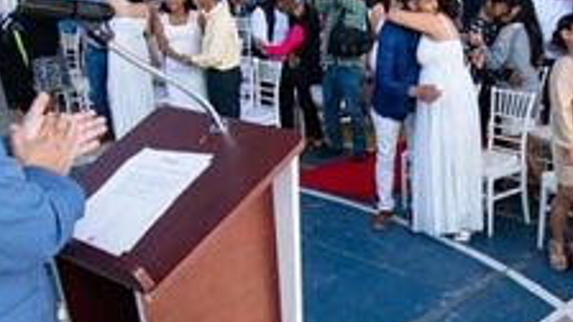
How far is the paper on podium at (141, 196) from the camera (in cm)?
166.7
